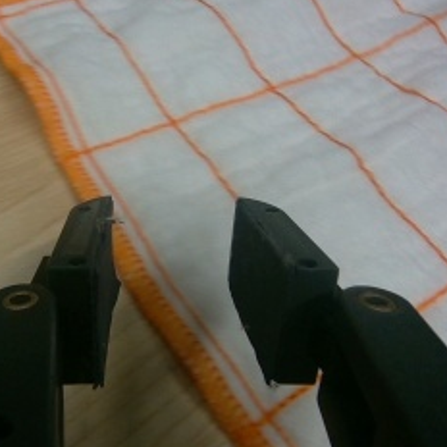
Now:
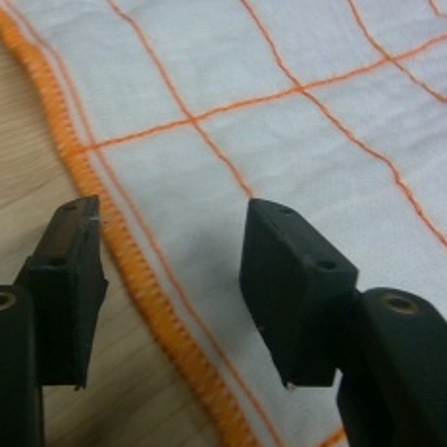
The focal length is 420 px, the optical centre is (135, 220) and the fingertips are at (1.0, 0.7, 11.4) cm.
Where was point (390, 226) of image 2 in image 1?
[353, 206]
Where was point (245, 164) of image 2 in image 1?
[222, 159]
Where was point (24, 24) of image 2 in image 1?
[20, 47]
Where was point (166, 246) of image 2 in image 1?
[152, 235]
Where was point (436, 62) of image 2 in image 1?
[399, 56]
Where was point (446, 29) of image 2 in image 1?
[408, 25]
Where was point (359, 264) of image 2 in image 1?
[334, 257]
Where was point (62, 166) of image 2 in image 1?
[59, 170]
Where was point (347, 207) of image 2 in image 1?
[314, 191]
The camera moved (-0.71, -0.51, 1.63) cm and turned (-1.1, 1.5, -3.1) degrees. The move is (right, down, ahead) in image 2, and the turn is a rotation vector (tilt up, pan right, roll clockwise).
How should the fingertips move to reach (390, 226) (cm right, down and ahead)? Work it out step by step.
Same point in image 1: (353, 206)
Lens distortion: small
Without the rotation = (353, 206) rotated by (1.1, -1.5, 3.1) degrees = (340, 210)
Shift in x = 340 - 390 = -50 px
Pixels from centre = 340 - 135 = 205 px
Depth = (focal length × move right - pixels from centre × move ahead) / shift = (420 × (-0.71) - 205 × 1.63) / (-50) = (-298.2 - 334.15) / (-50) = -632.35 / (-50) = 12.6 cm
Right of the camera = (x - centre x) × depth / focal length = (390 - 135) × 12.6 / 420 = 7.7 cm
Down from the camera = (y - centre y) × depth / focal length = (226 - 220) × 12.6 / 420 = 0.2 cm
Offset = (right, down, depth) - fingertips = (7.7, 0.2, 12.6) - (1.0, 0.7, 11.4) = (6.7, -0.5, 1.2) cm
Between the fingers? no
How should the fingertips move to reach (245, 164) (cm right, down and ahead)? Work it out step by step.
Same point in image 1: (222, 159)
Lens distortion: small
Without the rotation = (222, 159) rotated by (1.1, -1.5, 3.1) degrees = (214, 156)
Shift in x = 214 - 245 = -31 px
Pixels from centre = 214 - 135 = 79 px
Depth = (focal length × move right - pixels from centre × move ahead) / shift = (420 × (-0.71) - 79 × 1.63) / (-31) = (-298.2 - 128.77) / (-31) = -426.97 / (-31) = 13.8 cm
Right of the camera = (x - centre x) × depth / focal length = (245 - 135) × 13.8 / 420 = 3.6 cm
Down from the camera = (y - centre y) × depth / focal length = (164 - 220) × 13.8 / 420 = -1.8 cm
Offset = (right, down, depth) - fingertips = (3.6, -1.8, 13.8) - (1.0, 0.7, 11.4) = (2.6, -2.5, 2.4) cm
Between the fingers? no
